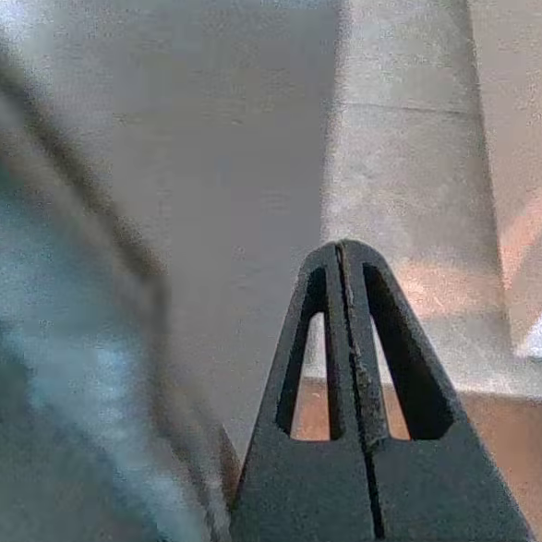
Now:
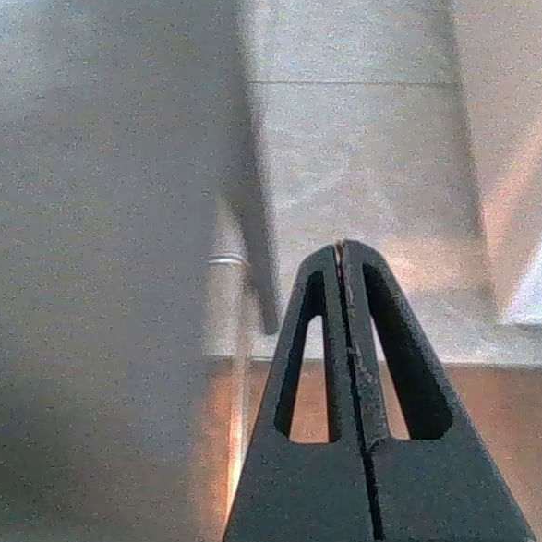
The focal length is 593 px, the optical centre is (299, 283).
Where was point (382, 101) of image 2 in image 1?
[402, 126]
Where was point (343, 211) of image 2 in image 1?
[358, 233]
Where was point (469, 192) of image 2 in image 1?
[485, 222]
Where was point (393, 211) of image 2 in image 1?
[410, 236]
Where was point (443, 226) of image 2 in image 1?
[458, 254]
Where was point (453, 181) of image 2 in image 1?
[469, 210]
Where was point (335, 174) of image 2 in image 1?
[354, 195]
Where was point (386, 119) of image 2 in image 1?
[405, 144]
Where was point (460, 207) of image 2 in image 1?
[475, 236]
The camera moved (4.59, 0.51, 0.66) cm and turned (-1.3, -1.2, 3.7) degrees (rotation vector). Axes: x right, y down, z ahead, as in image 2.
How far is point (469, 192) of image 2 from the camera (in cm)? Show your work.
In image 1: (485, 222)
Lens distortion: small
Corrected for the turn = (485, 222) rotated by (1.3, 1.2, -3.7) degrees = (494, 196)
Shift in x = 494 - 469 = 25 px
Pixels from centre = 494 - 299 = 195 px
Depth = (focal length * move right - pixels from centre * move ahead) / shift = (593 * 4.59 - 195 * 0.66) / 25 = (2721.87 - 128.7) / 25 = 2593.17 / 25 = 103.7 cm
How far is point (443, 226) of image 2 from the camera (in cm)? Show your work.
In image 1: (458, 254)
Lens distortion: small
Corrected for the turn = (458, 254) rotated by (1.3, 1.2, -3.7) degrees = (469, 230)
Shift in x = 469 - 443 = 26 px
Pixels from centre = 469 - 299 = 170 px
Depth = (focal length * move right - pixels from centre * move ahead) / shift = (593 * 4.59 - 170 * 0.66) / 26 = (2721.87 - 112.2) / 26 = 2609.67 / 26 = 100.4 cm
